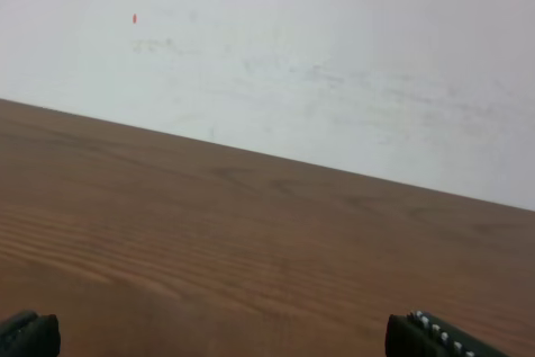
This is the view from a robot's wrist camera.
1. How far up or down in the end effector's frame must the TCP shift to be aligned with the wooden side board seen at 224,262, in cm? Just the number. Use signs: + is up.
-15.3
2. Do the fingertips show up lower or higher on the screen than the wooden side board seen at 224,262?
lower
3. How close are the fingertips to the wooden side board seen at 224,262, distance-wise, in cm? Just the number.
29.2
